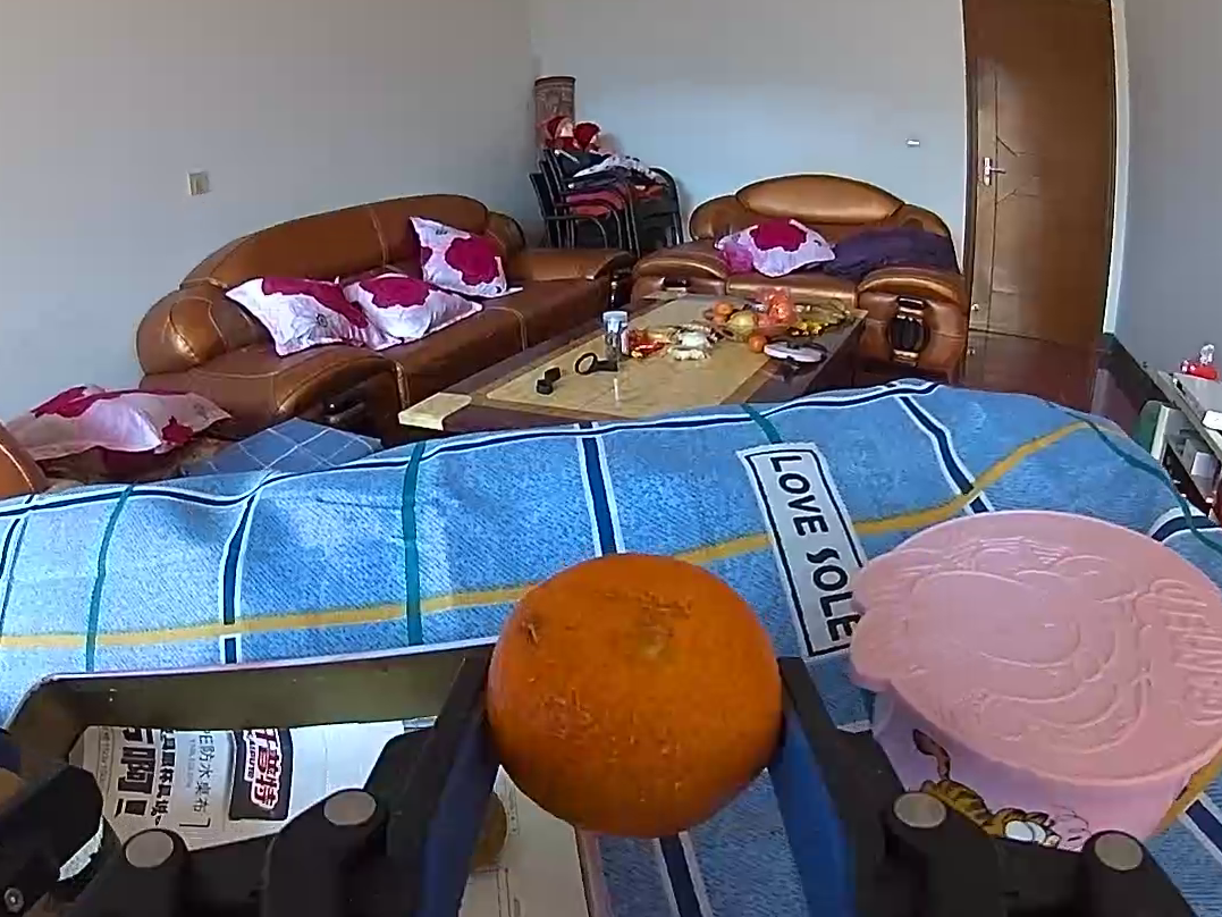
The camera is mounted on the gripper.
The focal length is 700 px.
What's the actual width across the large orange at (x=634, y=703)?
A) 2.4 centimetres
B) 4.3 centimetres
C) 1.4 centimetres
D) 0.8 centimetres
Answer: B
Figure out whether the pink tin at (x=1051, y=666) or the large orange at (x=634, y=703) is nearer the camera.
A) the large orange
B) the pink tin
Answer: A
How far is the pink tin at (x=1051, y=666) away from the large orange at (x=634, y=703)?
A) 9.7 centimetres
B) 2.1 centimetres
C) 1.0 centimetres
D) 4.5 centimetres
Answer: A
